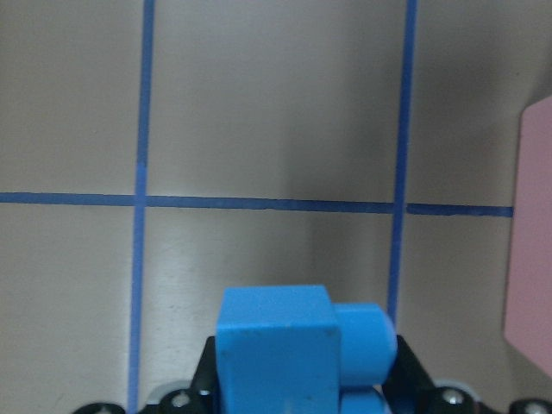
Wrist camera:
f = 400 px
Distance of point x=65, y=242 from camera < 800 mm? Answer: yes
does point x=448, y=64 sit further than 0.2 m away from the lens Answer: yes
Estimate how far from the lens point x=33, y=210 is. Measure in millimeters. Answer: 370 mm
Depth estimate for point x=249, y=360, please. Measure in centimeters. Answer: 13.3 cm
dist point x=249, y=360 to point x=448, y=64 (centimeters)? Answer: 34.8 cm
